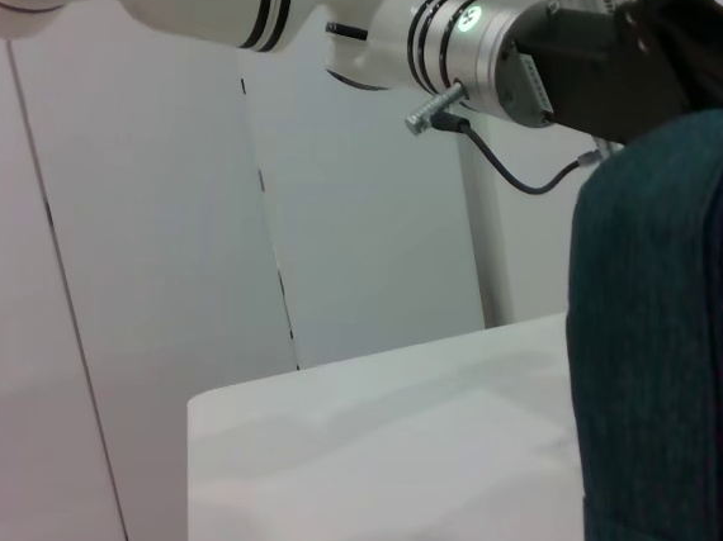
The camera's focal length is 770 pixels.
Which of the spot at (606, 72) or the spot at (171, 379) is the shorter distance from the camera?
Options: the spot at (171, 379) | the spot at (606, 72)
the spot at (606, 72)

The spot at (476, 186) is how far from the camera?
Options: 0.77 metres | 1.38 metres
1.38 metres

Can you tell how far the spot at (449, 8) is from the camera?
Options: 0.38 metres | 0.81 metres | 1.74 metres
0.38 metres

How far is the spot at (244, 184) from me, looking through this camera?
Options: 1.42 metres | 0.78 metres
1.42 metres

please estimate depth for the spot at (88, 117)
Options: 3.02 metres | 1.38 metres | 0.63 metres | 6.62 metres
1.38 metres

